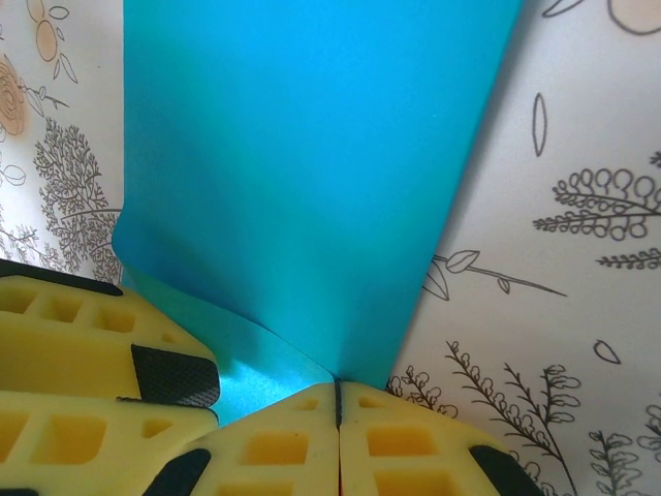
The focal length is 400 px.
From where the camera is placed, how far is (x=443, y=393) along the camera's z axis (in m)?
0.079

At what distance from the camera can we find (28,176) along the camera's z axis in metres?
0.156

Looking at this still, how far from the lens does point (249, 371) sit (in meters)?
0.109

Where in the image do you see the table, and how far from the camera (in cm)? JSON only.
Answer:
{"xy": [578, 124], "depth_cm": 5.6}

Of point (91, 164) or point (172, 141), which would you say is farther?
point (91, 164)

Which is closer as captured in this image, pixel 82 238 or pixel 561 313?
pixel 561 313

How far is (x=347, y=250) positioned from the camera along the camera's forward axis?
0.266ft

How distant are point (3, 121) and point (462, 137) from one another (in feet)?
0.585

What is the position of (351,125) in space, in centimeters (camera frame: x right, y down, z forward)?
(0.3, -2.2, 7.3)

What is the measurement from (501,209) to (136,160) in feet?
0.322

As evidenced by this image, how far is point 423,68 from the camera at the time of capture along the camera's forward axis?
0.064 metres

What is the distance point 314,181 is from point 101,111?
78 mm

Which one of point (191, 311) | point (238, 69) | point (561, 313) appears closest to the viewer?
point (561, 313)

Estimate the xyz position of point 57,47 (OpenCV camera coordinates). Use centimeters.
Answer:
(-8.4, -6.1, 12.1)

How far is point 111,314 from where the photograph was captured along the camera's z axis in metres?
0.109

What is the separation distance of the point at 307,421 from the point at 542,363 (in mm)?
42

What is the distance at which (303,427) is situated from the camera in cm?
7.0

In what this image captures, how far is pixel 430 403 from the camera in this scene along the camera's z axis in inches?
3.22

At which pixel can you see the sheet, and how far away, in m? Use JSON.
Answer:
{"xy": [310, 155], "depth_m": 0.080}
